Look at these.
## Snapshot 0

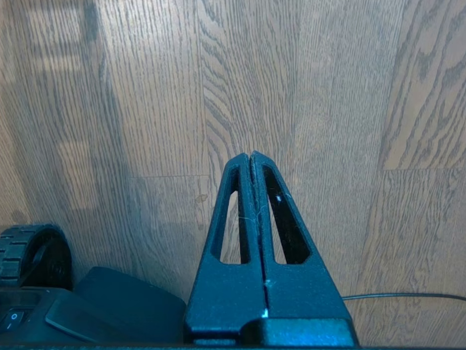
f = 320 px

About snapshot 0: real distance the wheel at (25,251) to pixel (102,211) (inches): 4.8
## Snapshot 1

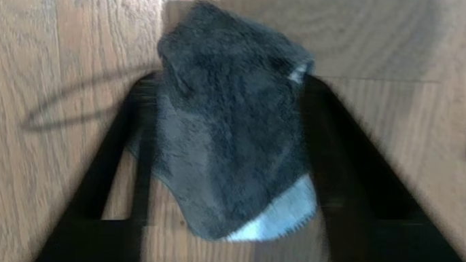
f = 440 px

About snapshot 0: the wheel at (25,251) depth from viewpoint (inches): 17.1
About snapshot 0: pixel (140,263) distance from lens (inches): 22.1
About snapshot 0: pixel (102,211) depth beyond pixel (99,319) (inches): 6.1
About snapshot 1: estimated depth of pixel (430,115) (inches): 12.0
